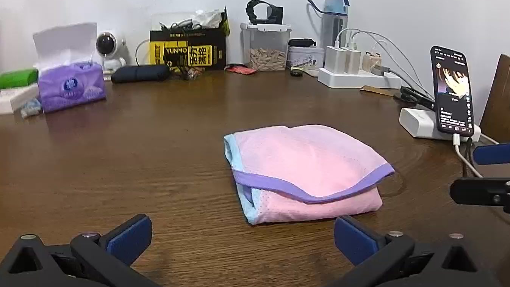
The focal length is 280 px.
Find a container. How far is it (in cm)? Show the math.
Location: (264, 42)
Edge pixels: (242, 46), (287, 48)
Size in the image = √((287 - 242)² + (48 - 46)²) = 45 px
Physical size ≈ 11.7 cm
Depth = focal length × physical size / size in the image = 280 × 11.7 / 45 = 72.8 cm
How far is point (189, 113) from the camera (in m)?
0.443
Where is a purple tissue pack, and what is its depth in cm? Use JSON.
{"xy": [64, 86], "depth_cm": 44.2}
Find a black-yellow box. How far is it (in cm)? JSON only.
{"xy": [175, 47], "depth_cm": 65.3}
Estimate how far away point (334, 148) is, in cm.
25.9
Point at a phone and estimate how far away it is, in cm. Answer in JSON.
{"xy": [454, 108], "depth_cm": 34.5}
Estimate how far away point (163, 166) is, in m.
0.301
